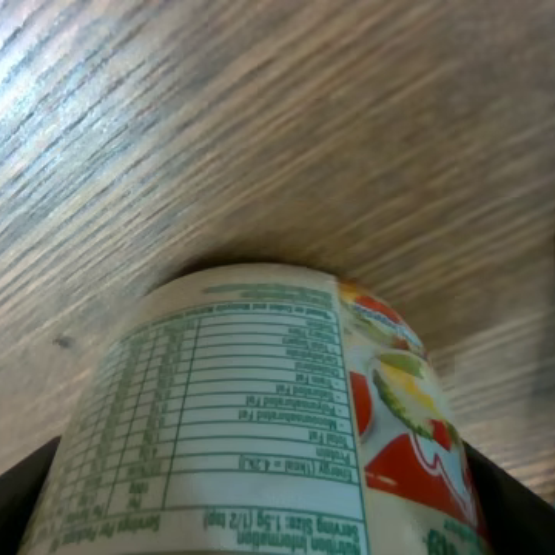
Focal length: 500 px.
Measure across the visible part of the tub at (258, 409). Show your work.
True size: about 5.8 cm
Opposite edges: (74, 409), (447, 409)
Size in pixels = 447 - 74 = 373 px
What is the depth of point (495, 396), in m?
0.103
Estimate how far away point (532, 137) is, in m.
0.071
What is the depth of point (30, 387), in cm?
12.1
